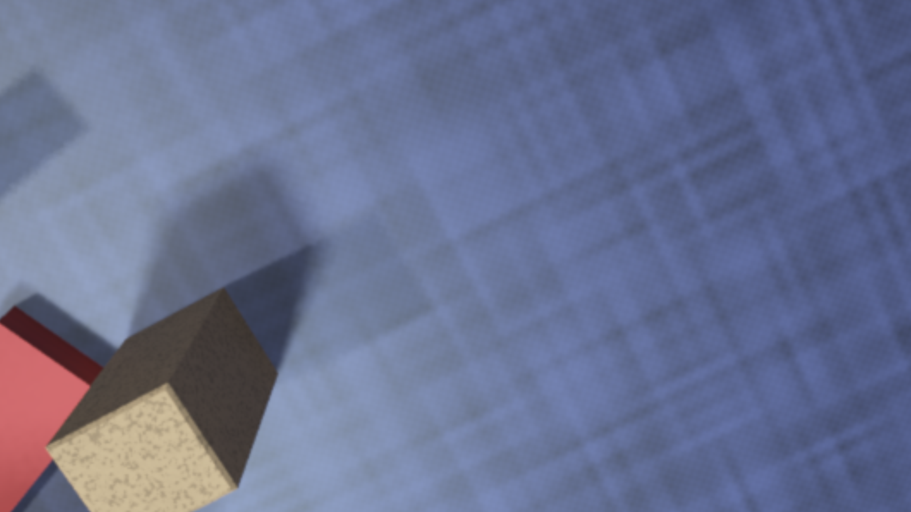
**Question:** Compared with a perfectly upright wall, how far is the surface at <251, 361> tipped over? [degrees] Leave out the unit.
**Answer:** 0

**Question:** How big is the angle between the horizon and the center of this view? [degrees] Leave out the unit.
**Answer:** 75

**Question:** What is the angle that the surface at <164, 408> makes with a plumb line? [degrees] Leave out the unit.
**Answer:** 89

